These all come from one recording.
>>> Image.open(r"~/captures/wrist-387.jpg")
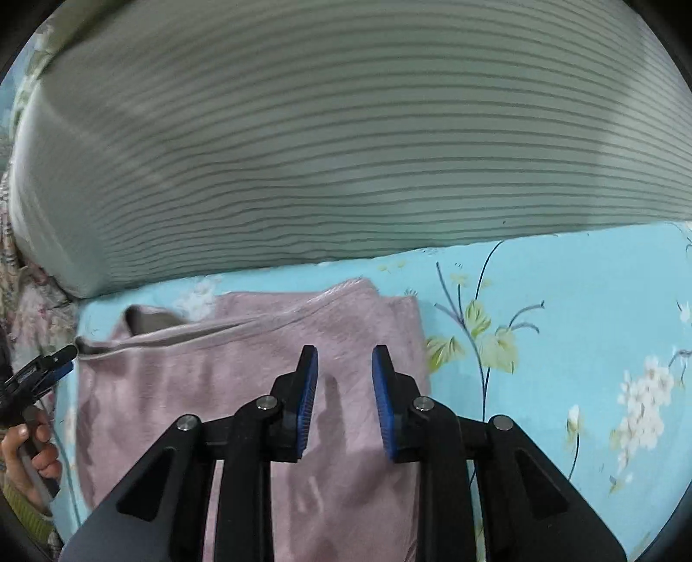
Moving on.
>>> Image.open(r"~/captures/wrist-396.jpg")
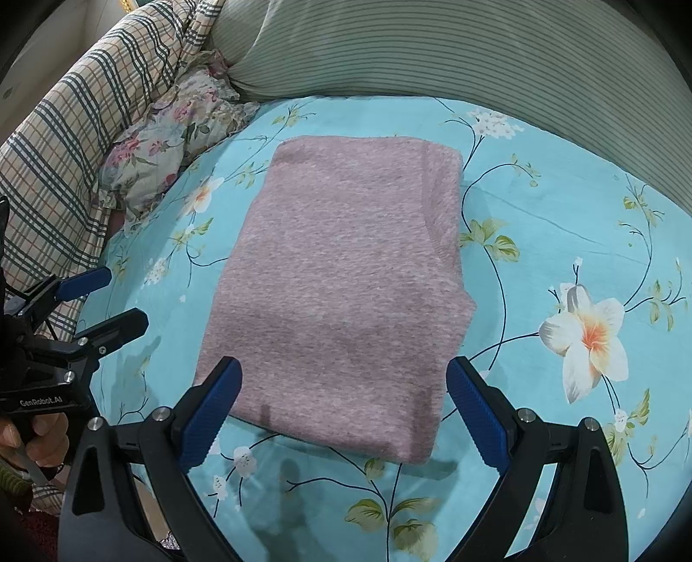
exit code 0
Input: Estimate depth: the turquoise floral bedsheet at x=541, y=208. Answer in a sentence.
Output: In camera coordinates, the turquoise floral bedsheet at x=541, y=208 has a depth of 22.0 cm.
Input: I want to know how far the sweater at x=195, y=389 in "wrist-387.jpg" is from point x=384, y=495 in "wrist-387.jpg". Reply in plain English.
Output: Straight-line distance, the sweater at x=195, y=389 in "wrist-387.jpg" to point x=384, y=495 in "wrist-387.jpg": 15.1 cm.
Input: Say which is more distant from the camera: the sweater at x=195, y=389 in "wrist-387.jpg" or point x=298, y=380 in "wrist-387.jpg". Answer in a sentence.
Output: Of the sweater at x=195, y=389 in "wrist-387.jpg" and point x=298, y=380 in "wrist-387.jpg", the more distant from the viewpoint is the sweater at x=195, y=389 in "wrist-387.jpg".
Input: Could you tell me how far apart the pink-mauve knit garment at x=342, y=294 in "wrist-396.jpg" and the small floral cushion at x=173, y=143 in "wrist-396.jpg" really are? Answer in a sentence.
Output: Measured point to point, the pink-mauve knit garment at x=342, y=294 in "wrist-396.jpg" and the small floral cushion at x=173, y=143 in "wrist-396.jpg" are 54.0 cm apart.
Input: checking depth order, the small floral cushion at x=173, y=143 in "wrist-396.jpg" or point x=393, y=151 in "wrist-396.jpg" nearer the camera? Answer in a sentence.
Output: Of the two, the small floral cushion at x=173, y=143 in "wrist-396.jpg" and point x=393, y=151 in "wrist-396.jpg", the one nearest the camera is point x=393, y=151 in "wrist-396.jpg".
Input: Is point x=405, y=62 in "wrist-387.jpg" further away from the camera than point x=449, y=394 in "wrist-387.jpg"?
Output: no
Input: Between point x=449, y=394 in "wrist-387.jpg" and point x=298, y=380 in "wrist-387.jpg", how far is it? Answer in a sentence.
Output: The distance from point x=298, y=380 in "wrist-387.jpg" to point x=449, y=394 in "wrist-387.jpg" is 9.7 cm.
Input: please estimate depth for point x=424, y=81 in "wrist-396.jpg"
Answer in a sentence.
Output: Along the camera's viewing axis, point x=424, y=81 in "wrist-396.jpg" is 29.7 cm out.
